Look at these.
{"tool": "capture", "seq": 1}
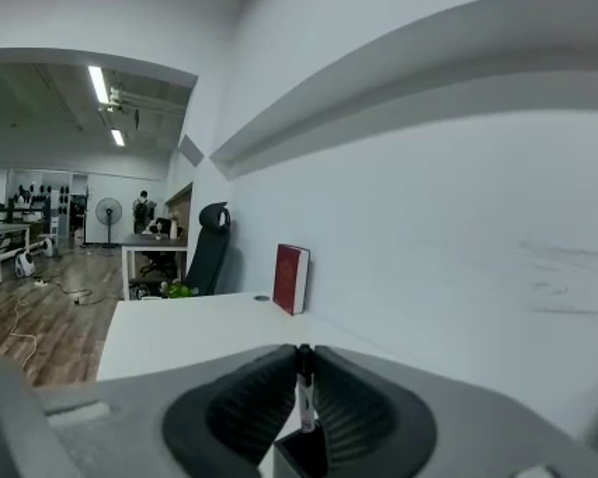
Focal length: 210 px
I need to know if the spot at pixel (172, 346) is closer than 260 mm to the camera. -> No.
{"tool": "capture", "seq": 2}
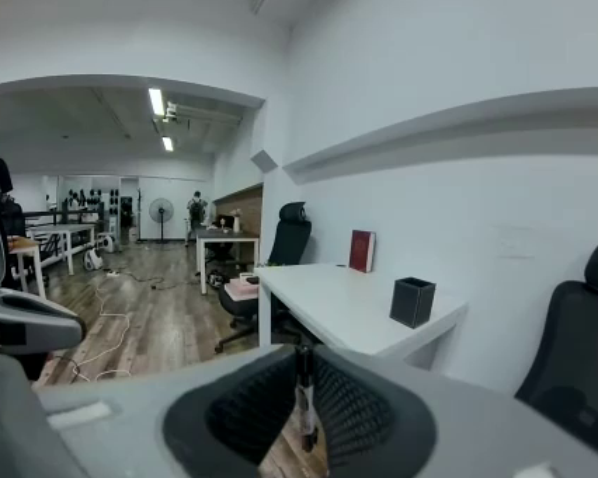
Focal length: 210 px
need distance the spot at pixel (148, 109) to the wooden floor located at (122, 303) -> Approx. 4266 mm.
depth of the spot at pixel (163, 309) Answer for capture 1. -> Approx. 600 mm.
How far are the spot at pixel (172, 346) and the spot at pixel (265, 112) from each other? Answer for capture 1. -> Approx. 824 mm.
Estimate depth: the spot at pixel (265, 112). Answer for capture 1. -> Approx. 750 mm.
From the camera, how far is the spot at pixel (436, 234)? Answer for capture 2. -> Approx. 820 mm.
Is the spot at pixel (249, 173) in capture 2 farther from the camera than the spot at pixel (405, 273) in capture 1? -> Yes.
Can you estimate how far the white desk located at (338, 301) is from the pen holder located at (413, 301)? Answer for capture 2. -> Approx. 263 mm.
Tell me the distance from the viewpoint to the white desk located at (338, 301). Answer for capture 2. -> Approx. 704 mm.
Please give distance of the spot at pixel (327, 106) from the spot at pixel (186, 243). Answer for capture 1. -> Approx. 2287 mm.
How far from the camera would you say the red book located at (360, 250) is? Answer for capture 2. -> Approx. 1138 mm.
